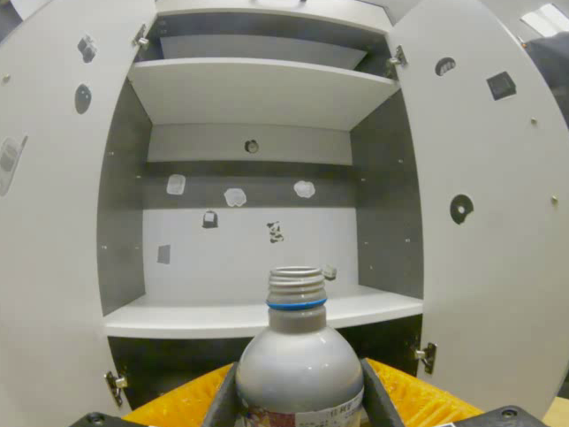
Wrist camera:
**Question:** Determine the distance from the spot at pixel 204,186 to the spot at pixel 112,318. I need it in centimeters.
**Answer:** 36.7 centimeters

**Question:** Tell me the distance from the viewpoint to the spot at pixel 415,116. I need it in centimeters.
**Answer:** 40.3 centimeters

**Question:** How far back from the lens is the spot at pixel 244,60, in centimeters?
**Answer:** 39.5 centimeters

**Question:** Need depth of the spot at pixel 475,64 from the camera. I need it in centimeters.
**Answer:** 25.3 centimeters

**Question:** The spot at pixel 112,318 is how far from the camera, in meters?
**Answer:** 0.306 meters

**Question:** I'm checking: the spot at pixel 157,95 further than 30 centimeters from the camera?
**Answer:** yes

